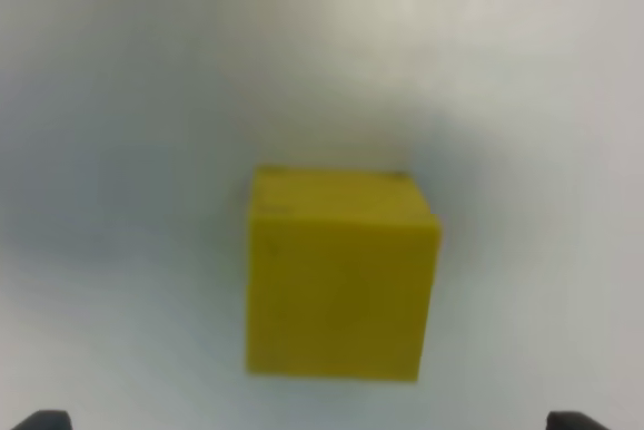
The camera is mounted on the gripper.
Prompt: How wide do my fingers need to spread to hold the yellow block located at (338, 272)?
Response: 3.8 centimeters

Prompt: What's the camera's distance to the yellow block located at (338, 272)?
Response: 13.6 centimeters

